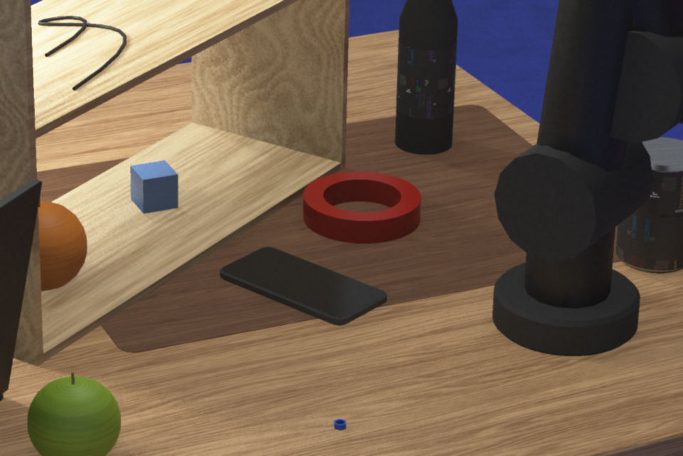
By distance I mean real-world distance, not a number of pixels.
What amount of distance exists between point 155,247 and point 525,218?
1.249ft

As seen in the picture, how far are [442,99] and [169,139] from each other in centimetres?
28.5

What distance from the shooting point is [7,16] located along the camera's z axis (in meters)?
1.915

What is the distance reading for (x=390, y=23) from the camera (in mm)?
5166

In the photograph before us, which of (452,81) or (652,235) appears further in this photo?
(452,81)

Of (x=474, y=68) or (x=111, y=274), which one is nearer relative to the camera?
(x=111, y=274)

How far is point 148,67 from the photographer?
2.085 m

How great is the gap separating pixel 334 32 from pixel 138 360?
1.541 ft

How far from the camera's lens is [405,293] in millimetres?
2180

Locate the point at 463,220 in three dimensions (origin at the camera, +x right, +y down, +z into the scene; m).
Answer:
(0.119, -0.007, 2.324)

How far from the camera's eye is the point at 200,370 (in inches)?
80.41

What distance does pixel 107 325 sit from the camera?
211.0cm

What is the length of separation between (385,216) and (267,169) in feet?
0.595

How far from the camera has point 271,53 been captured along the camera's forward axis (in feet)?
7.937

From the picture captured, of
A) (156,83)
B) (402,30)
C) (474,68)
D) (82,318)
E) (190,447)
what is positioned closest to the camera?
(190,447)

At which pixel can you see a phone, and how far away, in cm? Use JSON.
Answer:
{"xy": [304, 286], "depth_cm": 217.1}

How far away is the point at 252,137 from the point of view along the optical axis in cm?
247.1

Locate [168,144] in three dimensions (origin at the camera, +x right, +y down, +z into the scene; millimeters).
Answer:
(-178, -86, 2454)
